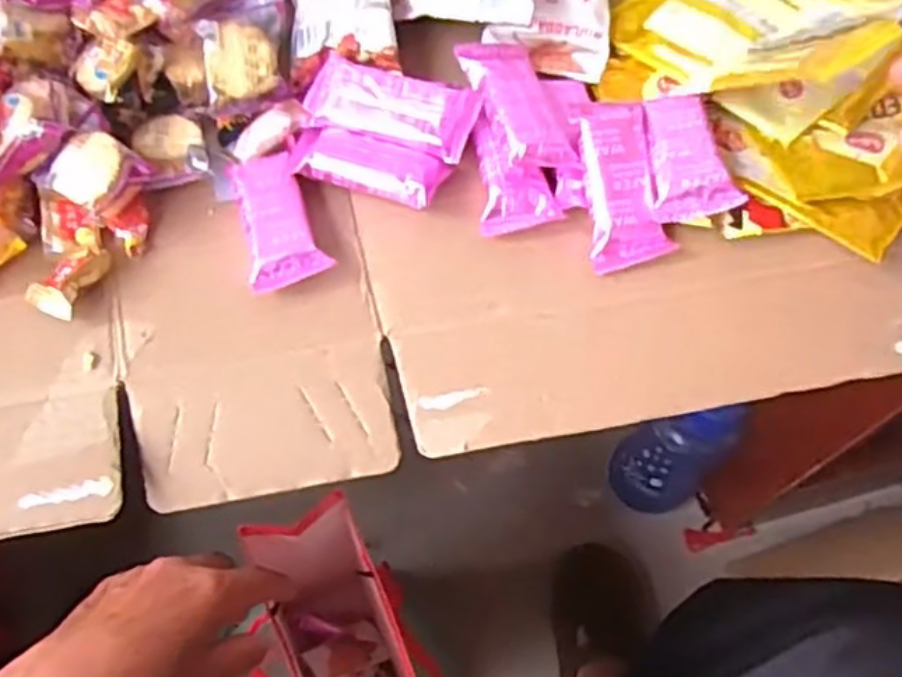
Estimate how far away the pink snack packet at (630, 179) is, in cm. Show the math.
Edge pixels: (595, 104), (635, 267)
Physical size ≈ 9.2 cm
Apparent size = √((635 − 595)² + (267 − 104)²) = 168 px
Focal length ≈ 810 px
Depth = focal length × physical size / apparent size = 810 × 9.2 / 168 = 44.4 cm
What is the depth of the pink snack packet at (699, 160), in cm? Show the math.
Edge pixels: (692, 95), (692, 222)
Physical size ≈ 7.0 cm
Apparent size = 222 − 95 = 127 px
Depth = focal length × physical size / apparent size = 810 × 7.0 / 127 = 44.6 cm
